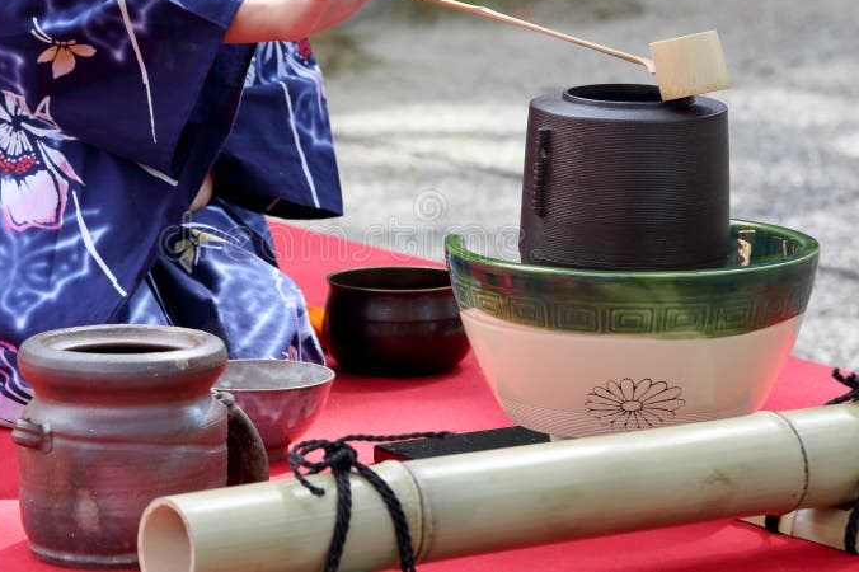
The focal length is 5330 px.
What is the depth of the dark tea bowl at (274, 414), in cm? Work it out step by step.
Edges: (215, 384), (333, 384)
Actual span ≈ 8.7 cm
Span in pixels = 333 - 215 = 118 px
Distance from the camera = focal length * actual span / span in pixels = 5330 * 8.7 / 118 = 393.0 cm
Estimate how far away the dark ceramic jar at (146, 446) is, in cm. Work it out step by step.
Edges: (15, 446), (264, 447)
Actual span ≈ 17.4 cm
Span in pixels = sqrt((264 - 15)^2 + (447 - 446)^2) = 249 px
Distance from the camera = focal length * actual span / span in pixels = 5330 * 17.4 / 249 = 372.5 cm
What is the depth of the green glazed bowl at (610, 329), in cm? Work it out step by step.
Edges: (450, 280), (819, 263)
Actual span ≈ 26.8 cm
Span in pixels = sqrt((819 - 450)^2 + (280 - 263)^2) = 369 px
Distance from the camera = focal length * actual span / span in pixels = 5330 * 26.8 / 369 = 387.1 cm
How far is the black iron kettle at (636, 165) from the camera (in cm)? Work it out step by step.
Edges: (523, 177), (730, 177)
Actual span ≈ 15.0 cm
Span in pixels = 730 - 523 = 207 px
Distance from the camera = focal length * actual span / span in pixels = 5330 * 15.0 / 207 = 386.2 cm
